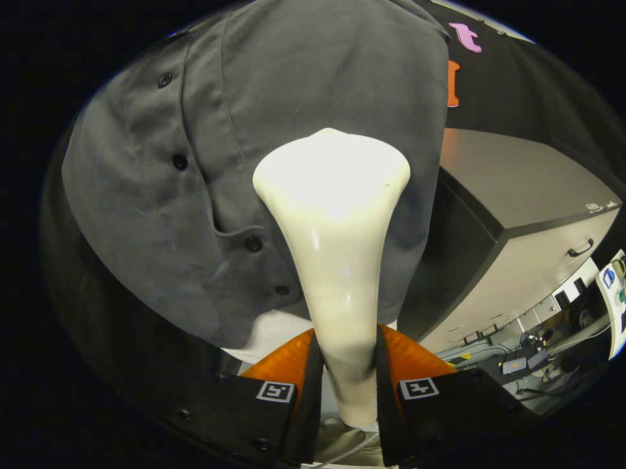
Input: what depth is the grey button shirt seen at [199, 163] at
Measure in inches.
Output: 6.0
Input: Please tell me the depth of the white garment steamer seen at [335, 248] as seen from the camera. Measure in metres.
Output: 0.114
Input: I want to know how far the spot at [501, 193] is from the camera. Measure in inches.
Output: 6.0
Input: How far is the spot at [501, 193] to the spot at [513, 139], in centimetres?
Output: 38.7
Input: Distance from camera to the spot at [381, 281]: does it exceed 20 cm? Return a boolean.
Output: True
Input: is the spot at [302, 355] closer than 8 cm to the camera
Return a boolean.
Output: False
